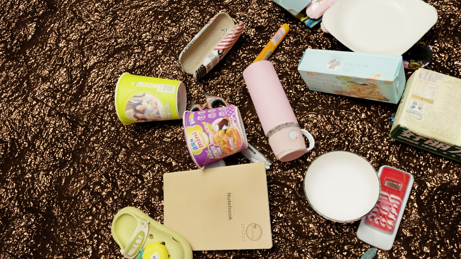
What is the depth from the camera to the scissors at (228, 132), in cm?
66.8
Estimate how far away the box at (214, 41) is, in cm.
72.8
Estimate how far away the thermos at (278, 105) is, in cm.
63.7
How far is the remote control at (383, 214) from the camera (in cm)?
54.6
